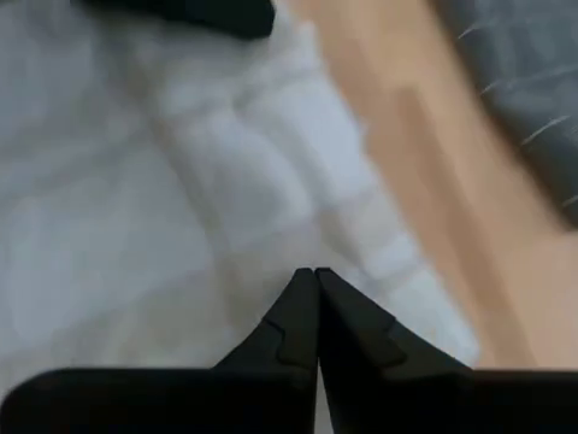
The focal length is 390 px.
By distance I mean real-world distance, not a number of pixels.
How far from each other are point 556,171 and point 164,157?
19.0 centimetres

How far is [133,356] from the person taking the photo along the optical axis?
0.484ft

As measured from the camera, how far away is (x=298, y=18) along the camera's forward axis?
211 mm

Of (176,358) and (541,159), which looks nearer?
(176,358)

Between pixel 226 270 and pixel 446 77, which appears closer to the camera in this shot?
pixel 226 270

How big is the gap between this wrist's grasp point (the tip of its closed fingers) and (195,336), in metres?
0.069

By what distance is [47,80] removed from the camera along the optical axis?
17.0 centimetres

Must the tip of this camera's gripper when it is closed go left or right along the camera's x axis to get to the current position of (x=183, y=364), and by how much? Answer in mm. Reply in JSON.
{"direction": "left", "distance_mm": 49}

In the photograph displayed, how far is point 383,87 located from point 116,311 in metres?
0.168

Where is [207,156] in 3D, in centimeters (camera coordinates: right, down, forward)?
(-3.6, -2.7, 17.1)

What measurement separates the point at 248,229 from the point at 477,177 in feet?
0.394

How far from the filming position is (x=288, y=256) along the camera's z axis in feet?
0.547

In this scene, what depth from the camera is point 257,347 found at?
0.200ft

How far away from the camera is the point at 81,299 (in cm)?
15.0

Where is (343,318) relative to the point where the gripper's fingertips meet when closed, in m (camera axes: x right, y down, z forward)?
(0.002, 0.002, -0.033)

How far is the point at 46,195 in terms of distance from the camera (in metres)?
0.158

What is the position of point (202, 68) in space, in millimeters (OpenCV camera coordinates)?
(-40, -70, 181)

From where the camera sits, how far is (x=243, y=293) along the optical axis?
160mm

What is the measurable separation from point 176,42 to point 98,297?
0.120 m

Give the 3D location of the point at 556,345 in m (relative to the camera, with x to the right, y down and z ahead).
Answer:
(0.121, 0.058, 0.178)

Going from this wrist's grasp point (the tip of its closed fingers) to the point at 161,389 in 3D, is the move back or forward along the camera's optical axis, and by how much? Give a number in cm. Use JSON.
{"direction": "back", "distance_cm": 7.6}

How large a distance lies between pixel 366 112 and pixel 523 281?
0.111m

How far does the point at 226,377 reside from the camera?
34 mm

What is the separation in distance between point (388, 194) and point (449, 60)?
9.4cm
